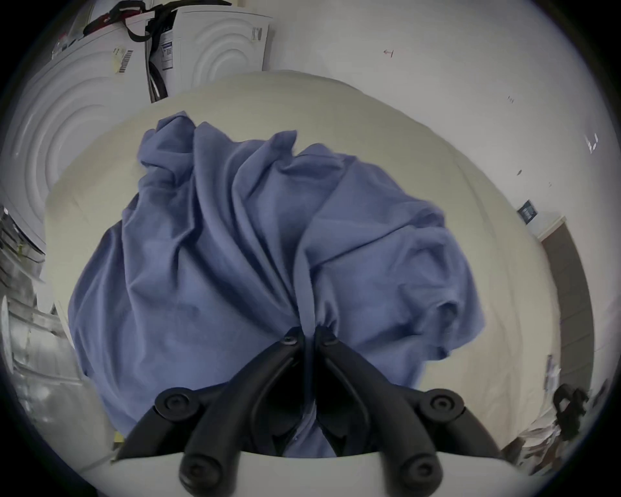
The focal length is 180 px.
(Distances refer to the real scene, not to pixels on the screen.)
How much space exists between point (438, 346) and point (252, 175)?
0.808 feet

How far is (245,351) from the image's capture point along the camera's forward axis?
0.107m

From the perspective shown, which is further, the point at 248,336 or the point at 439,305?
the point at 439,305

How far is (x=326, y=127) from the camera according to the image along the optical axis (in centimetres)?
29.4

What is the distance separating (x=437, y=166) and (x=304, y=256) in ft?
1.409

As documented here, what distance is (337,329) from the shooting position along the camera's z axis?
0.424ft

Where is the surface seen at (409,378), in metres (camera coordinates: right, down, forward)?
(0.086, 0.113, 0.119)

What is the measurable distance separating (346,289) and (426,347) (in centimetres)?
9.9

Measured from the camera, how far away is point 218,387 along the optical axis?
2.17 inches

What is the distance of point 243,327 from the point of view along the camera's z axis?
11.3 centimetres

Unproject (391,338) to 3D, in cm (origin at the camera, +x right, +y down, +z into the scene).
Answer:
(6.9, 7.6, 13.6)

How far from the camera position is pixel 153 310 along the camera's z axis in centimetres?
10.5

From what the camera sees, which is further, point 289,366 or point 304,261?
point 304,261

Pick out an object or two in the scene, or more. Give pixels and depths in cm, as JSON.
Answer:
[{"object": "blue shirt", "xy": [235, 252], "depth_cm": 12.6}]

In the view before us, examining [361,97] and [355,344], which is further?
[361,97]

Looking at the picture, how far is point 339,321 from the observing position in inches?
5.24

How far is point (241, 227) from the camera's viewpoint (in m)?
0.139
